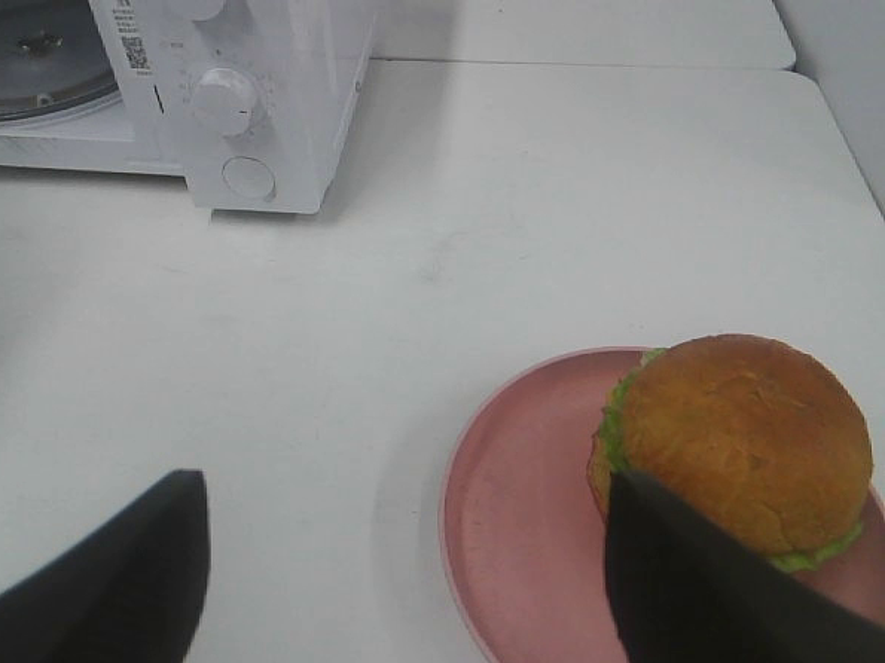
1. The burger: how far in front of the fingers, along the direction the hand points?
6.3 inches
